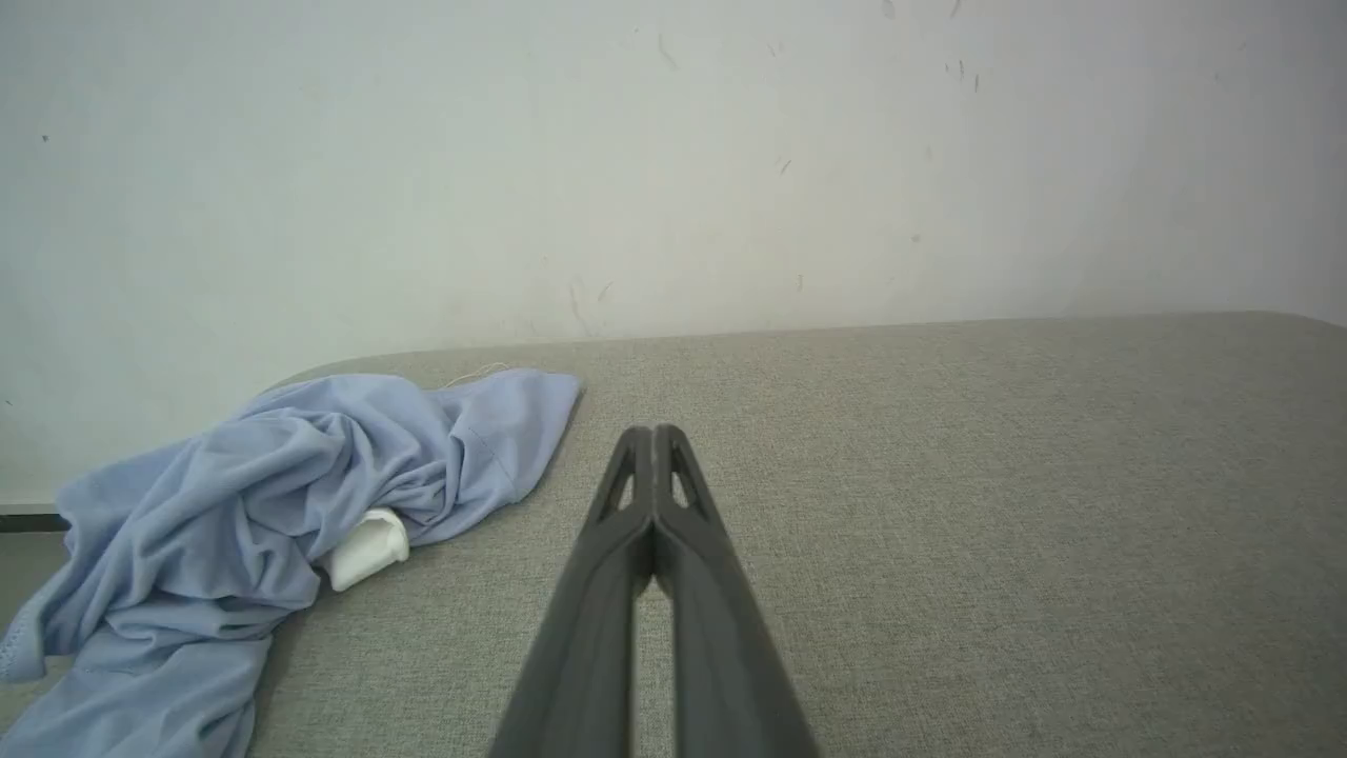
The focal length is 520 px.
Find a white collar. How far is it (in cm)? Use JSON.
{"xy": [367, 549], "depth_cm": 25.5}
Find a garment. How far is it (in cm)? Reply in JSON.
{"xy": [264, 506], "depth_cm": 23.6}
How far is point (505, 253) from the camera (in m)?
0.582
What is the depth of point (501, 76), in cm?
48.4
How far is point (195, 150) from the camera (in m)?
0.511
